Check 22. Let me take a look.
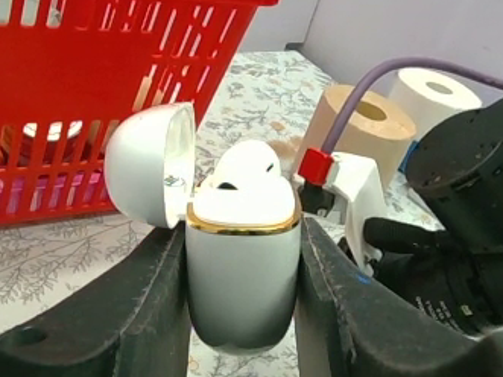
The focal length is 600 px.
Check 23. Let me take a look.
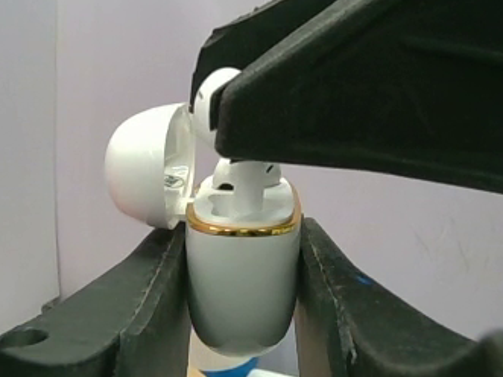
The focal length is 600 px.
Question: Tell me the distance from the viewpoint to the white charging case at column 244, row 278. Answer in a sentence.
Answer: The scene depth at the white charging case at column 244, row 278 is 11.0 centimetres.

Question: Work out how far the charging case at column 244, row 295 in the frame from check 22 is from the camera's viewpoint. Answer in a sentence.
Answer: Seen from the camera, the charging case at column 244, row 295 in the frame from check 22 lies at a depth of 11.3 centimetres.

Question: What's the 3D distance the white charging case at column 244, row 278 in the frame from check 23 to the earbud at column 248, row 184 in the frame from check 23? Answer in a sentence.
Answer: Taking depth into account, the white charging case at column 244, row 278 in the frame from check 23 and the earbud at column 248, row 184 in the frame from check 23 are 1.9 centimetres apart.

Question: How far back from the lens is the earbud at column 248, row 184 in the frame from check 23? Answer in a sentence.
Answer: The camera sees the earbud at column 248, row 184 in the frame from check 23 at a depth of 11.7 centimetres.

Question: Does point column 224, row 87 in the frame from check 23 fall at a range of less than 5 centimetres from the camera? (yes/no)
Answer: No.

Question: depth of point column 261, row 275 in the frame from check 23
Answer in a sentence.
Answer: Point column 261, row 275 in the frame from check 23 sits 11.0 centimetres from the camera.

